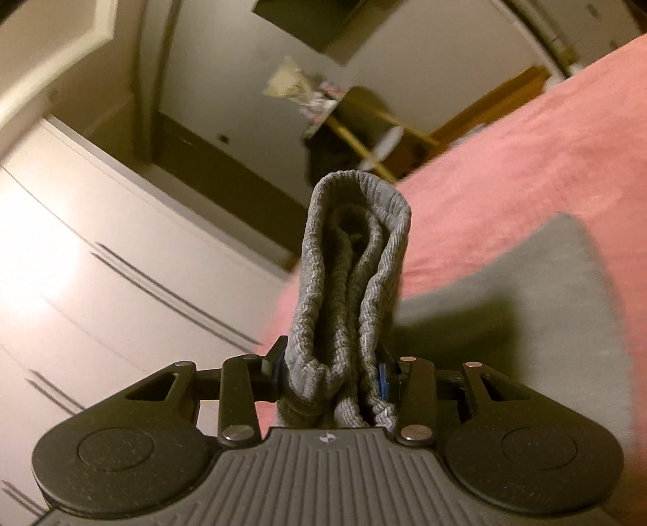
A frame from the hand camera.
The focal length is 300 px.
The camera is separated from pixel 168,294 by 1452 mm.
By my estimate, pixel 467,162 is 440 mm from the camera.
The straight-line distance between pixel 543,325 and pixel 168,294 is 1619 mm.
Measured from the camera, the closer of pixel 211,130 and pixel 75,177 is pixel 75,177.
By my estimate, pixel 510,66 is 1131 mm from the camera.
The estimated distance from pixel 75,177 to pixel 467,162 is 1986 mm.
